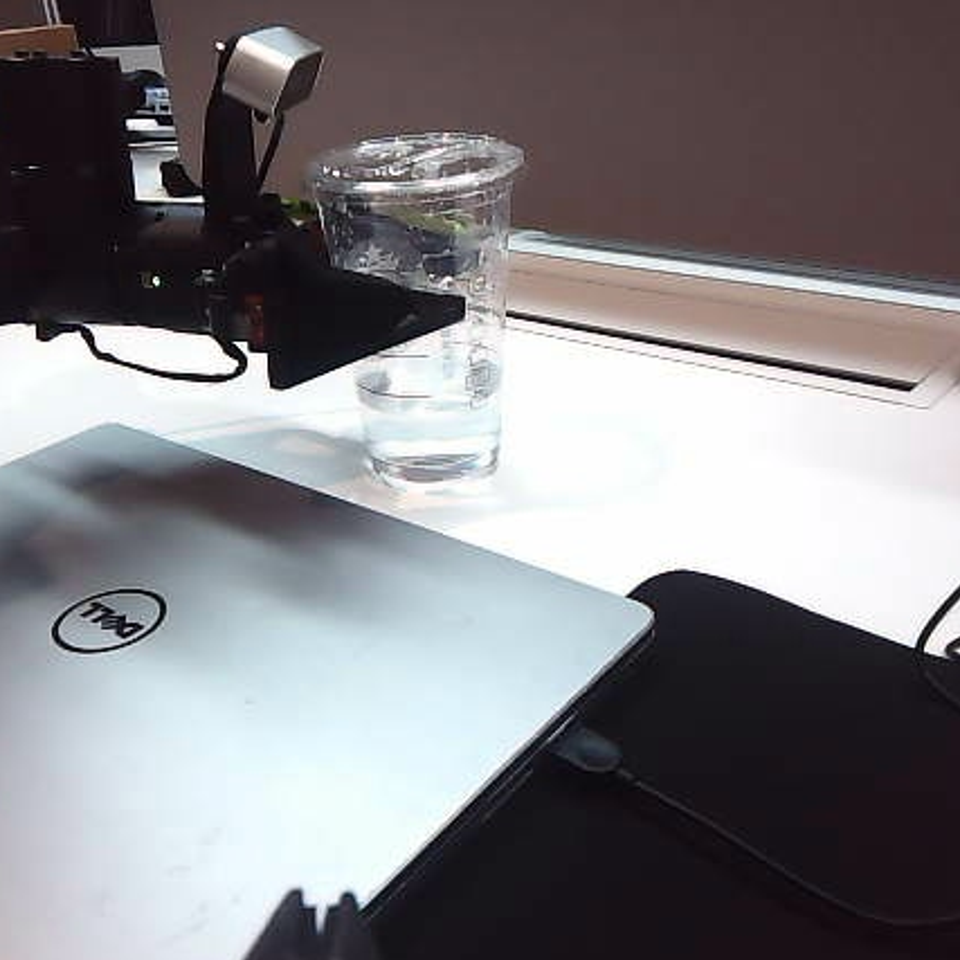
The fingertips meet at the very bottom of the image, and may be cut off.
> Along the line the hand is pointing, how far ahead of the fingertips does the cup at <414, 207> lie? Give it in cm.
about 33.8 centimetres
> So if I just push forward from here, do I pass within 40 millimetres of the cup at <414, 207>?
yes
